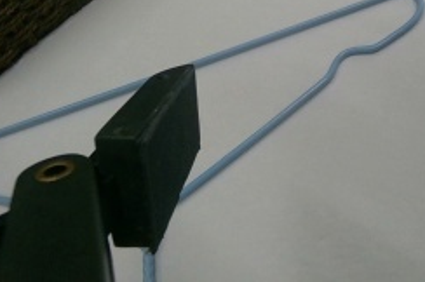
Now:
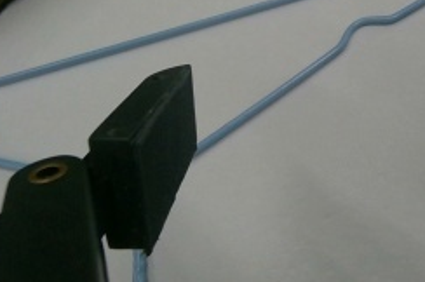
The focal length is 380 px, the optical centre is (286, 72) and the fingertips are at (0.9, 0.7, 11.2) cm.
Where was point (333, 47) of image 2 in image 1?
[322, 78]
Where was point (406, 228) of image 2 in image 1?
[397, 246]
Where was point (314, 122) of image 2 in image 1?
[308, 149]
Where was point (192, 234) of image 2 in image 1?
[197, 262]
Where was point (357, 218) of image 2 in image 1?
[351, 238]
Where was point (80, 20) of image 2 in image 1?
[90, 64]
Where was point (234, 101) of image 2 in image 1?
[233, 134]
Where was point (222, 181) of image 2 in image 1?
[223, 210]
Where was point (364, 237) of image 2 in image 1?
[358, 256]
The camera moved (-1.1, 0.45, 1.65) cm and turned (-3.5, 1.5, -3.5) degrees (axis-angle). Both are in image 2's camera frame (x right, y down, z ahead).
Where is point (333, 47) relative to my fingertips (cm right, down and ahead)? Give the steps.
Same point in image 1: (322, 78)
Lens distortion: small
Without the rotation = (322, 78) rotated by (3.5, -1.5, 3.5) degrees = (312, 57)
Disparity in x = 312 - 333 = -21 px
Pixels from centre = 312 - 286 = 26 px
Depth = (focal length * move right - pixels from centre * move ahead) / disparity = (380 * (-1.1) - 26 * 1.65) / (-21) = (-418 - 42.9) / (-21) = -460.9 / (-21) = 21.9 cm
Right of the camera = (x - centre x) * depth / focal length = (333 - 286) * 21.9 / 380 = 2.7 cm
Down from the camera = (y - centre y) * depth / focal length = (47 - 72) * 21.9 / 380 = -1.4 cm
Offset = (right, down, depth) - fingertips = (2.7, -1.4, 21.9) - (0.9, 0.7, 11.2) = (1.8, -2.1, 10.7) cm
Would closing now pinch that exact spot? no
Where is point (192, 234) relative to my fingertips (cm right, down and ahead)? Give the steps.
Same point in image 1: (197, 262)
Lens distortion: small
Without the rotation = (197, 262) rotated by (3.5, -1.5, 3.5) degrees = (179, 229)
Disparity in x = 179 - 192 = -13 px
Pixels from centre = 179 - 286 = -107 px
Depth = (focal length * move right - pixels from centre * move ahead) / disparity = (380 * (-1.1) - (-107) * 1.65) / (-13) = (-418 - (-176.55)) / (-13) = -241.45 / (-13) = 18.6 cm
Right of the camera = (x - centre x) * depth / focal length = (192 - 286) * 18.6 / 380 = -4.6 cm
Down from the camera = (y - centre y) * depth / focal length = (234 - 72) * 18.6 / 380 = 7.9 cm
Offset = (right, down, depth) - fingertips = (-4.6, 7.9, 18.6) - (0.9, 0.7, 11.2) = (-5.5, 7.2, 7.4) cm
Would closing now pinch that exact spot? no
